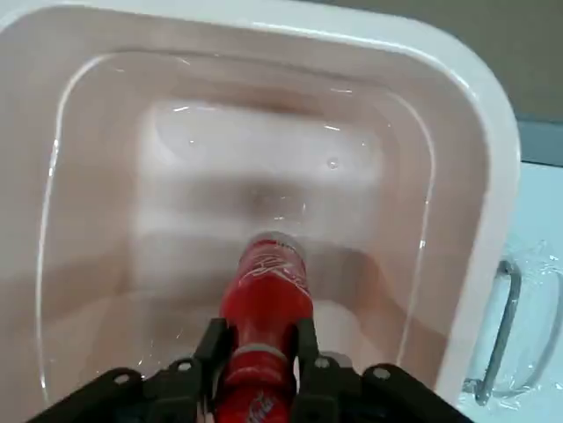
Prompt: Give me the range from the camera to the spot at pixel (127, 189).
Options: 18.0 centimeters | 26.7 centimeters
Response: 26.7 centimeters

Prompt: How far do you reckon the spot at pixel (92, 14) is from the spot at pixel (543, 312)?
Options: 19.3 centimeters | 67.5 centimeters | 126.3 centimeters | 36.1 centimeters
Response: 36.1 centimeters

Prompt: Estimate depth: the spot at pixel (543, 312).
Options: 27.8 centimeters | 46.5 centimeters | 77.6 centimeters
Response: 27.8 centimeters

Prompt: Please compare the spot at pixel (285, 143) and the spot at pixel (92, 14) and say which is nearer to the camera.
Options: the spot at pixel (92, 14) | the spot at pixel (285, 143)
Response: the spot at pixel (92, 14)

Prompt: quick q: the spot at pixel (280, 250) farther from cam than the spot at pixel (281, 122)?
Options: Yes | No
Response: No

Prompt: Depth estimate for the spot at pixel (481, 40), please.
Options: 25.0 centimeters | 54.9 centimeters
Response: 25.0 centimeters

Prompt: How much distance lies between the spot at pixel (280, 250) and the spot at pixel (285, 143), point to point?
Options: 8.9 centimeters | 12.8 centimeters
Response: 8.9 centimeters

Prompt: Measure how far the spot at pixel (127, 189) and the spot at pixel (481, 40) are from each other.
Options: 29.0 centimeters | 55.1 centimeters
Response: 29.0 centimeters

